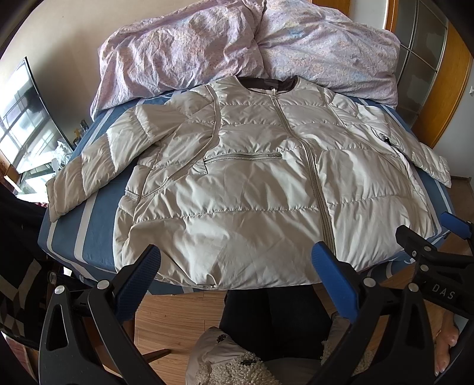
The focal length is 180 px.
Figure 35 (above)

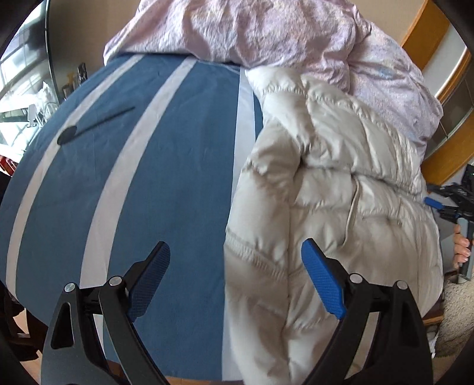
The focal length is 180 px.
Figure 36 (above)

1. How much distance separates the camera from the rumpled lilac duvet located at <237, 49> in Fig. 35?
approximately 42.8 centimetres
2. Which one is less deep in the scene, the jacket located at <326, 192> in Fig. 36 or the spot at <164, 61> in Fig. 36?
the jacket located at <326, 192> in Fig. 36
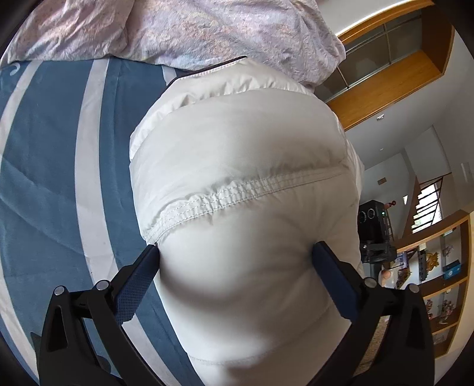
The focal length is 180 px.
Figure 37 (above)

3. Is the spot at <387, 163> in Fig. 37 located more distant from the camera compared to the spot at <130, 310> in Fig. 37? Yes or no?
yes
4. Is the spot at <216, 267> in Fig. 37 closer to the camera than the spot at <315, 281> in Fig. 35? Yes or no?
yes
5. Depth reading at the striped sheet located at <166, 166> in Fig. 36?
approximately 18.4 centimetres
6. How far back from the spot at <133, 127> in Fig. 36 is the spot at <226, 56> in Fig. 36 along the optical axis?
approximately 13.2 centimetres
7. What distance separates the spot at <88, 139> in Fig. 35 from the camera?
approximately 43.1 centimetres
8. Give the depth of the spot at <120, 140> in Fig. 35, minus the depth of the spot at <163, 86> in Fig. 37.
8.6 centimetres
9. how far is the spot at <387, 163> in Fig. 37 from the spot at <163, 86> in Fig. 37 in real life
approximately 498.3 centimetres
